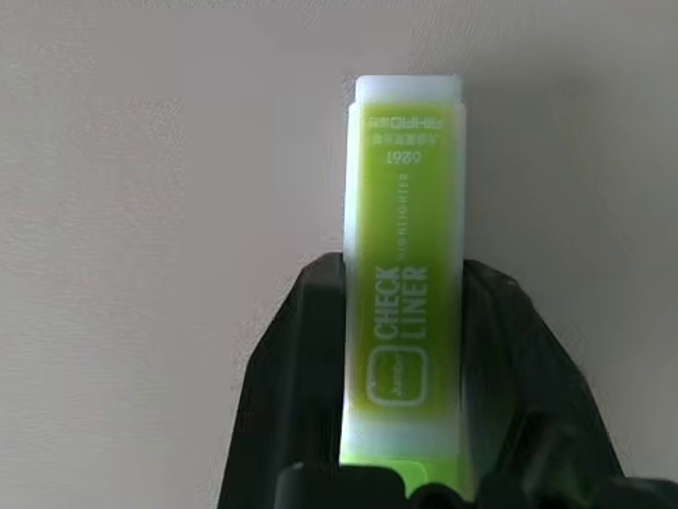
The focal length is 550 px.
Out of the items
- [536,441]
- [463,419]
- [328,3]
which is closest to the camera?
[536,441]

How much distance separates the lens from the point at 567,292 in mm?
118

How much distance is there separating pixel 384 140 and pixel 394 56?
0.03m

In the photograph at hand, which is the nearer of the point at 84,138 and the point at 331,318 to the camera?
the point at 331,318

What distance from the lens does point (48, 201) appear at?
0.14 meters

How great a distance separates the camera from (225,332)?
0.13 metres

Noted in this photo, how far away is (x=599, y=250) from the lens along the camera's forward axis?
0.12m

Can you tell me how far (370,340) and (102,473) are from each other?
0.247 ft

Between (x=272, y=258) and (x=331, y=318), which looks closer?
(x=331, y=318)

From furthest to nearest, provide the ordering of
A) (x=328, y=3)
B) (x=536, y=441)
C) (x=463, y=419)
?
(x=328, y=3) > (x=463, y=419) > (x=536, y=441)

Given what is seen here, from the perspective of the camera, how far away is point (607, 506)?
60mm

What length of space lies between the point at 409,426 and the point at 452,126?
0.190 feet

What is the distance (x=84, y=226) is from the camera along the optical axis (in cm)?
13.5

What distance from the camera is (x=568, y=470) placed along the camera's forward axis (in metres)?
0.07

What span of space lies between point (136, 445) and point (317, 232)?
6.5cm

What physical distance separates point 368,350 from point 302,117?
5.8cm

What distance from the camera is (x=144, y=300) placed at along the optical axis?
132mm

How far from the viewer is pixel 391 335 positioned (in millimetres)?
103

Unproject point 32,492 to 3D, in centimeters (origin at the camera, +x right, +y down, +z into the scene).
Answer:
(-7.2, 5.6, 13.3)

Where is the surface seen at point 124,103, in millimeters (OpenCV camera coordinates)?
(-52, -37, 136)

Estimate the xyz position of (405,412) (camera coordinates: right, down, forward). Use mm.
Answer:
(12, 29, 102)

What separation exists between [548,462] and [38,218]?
0.13 meters
